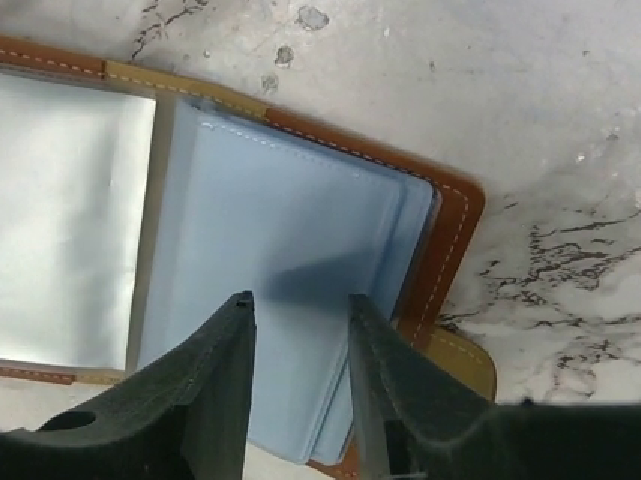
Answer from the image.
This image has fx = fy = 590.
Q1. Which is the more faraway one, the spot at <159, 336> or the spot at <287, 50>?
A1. the spot at <159, 336>

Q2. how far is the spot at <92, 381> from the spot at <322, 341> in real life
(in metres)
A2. 0.087 m

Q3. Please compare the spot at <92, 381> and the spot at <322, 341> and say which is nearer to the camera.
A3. the spot at <322, 341>

